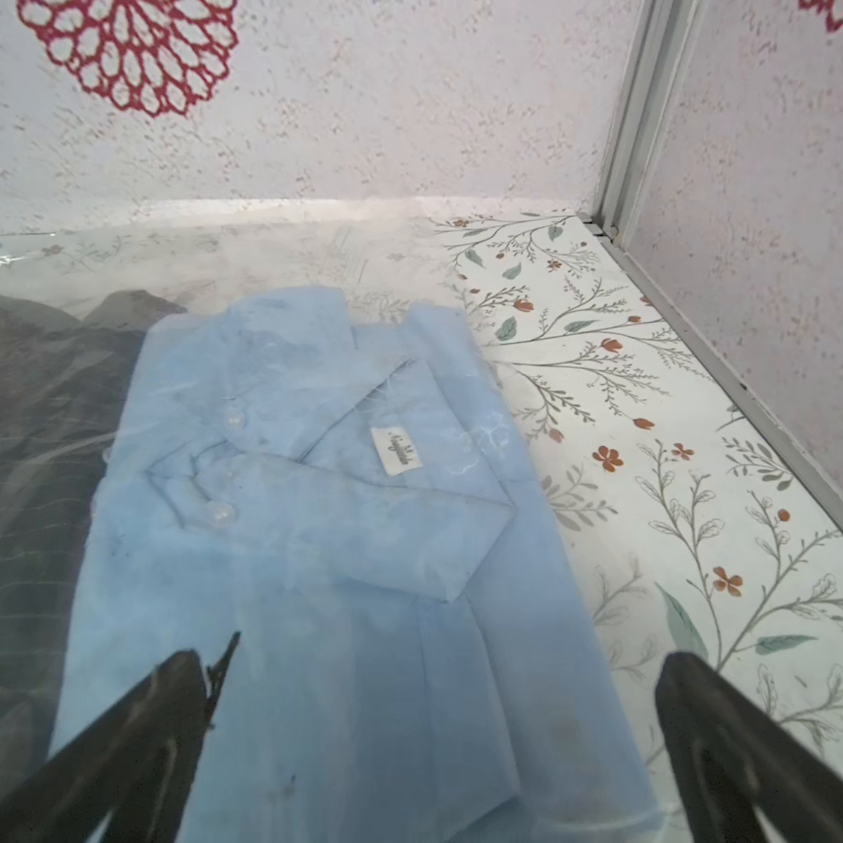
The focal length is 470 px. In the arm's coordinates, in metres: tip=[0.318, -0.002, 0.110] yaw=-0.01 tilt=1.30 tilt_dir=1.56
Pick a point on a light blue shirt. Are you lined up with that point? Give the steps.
Light blue shirt: pixel (419, 712)
Going straight down, the gripper lands at: (435, 799)
Offset right in the image ≈ -0.005 m
Offset up in the image ≈ 0.024 m
Image right, in the arm's axes = (cos(yaw), sin(yaw)) = (cos(-0.01), sin(-0.01)) = (1.000, -0.010)
Image up, in the arm's axes = (-sin(yaw), cos(yaw)) = (0.010, 1.000)
Move = offset right × image right + offset up × image up = -0.005 × (1.000, -0.010) + 0.024 × (0.010, 1.000) = (-0.005, 0.024) m
New position = tip + move = (0.318, -0.002) + (-0.005, 0.024) = (0.313, 0.022) m
Distance to move = √((-0.005)² + 0.024²) = 0.025 m
Lined up (within 0.02 m)? 0.025 ≥ 0.02, so no
